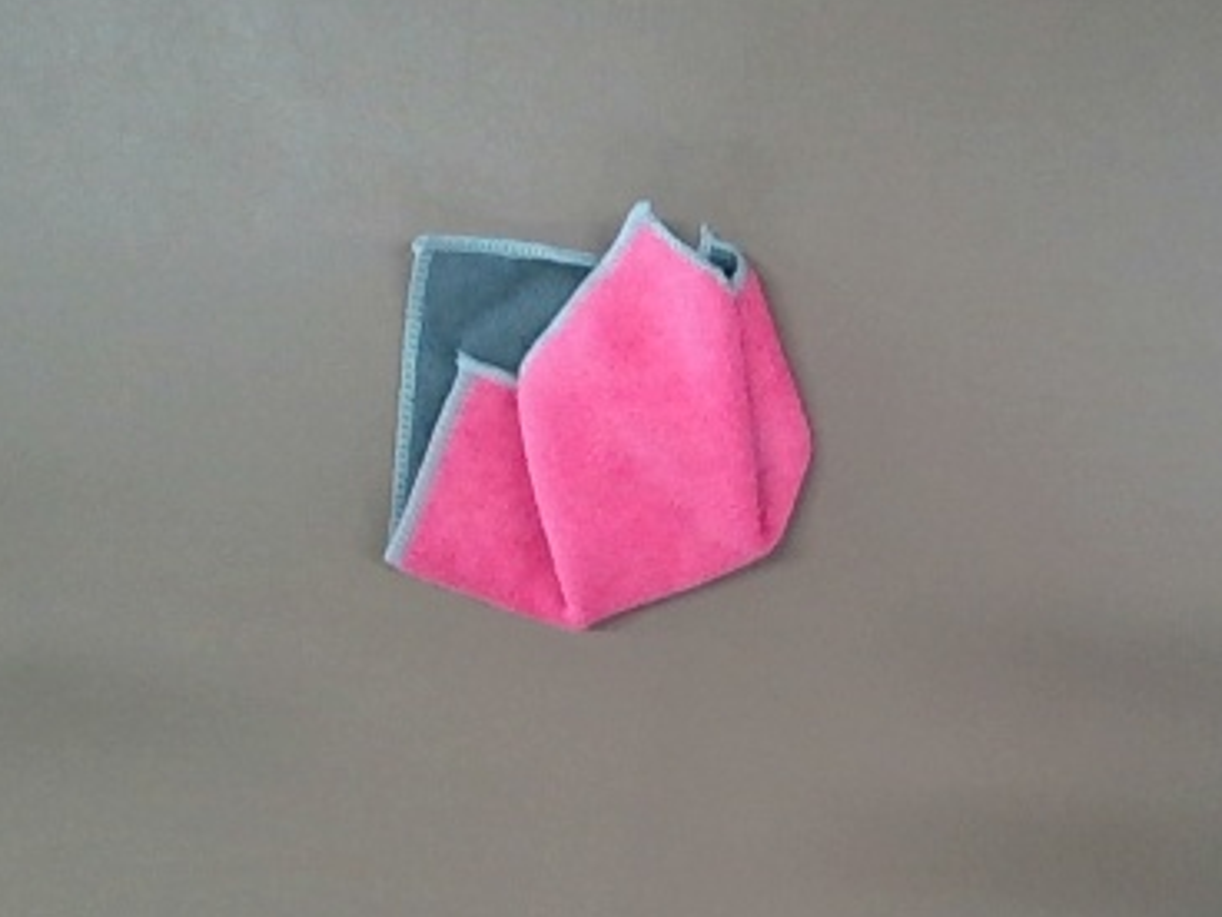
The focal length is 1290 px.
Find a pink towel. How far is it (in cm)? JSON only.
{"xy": [599, 410], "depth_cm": 50.2}
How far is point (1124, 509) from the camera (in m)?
0.53
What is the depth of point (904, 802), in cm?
56.2
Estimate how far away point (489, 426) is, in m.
0.52
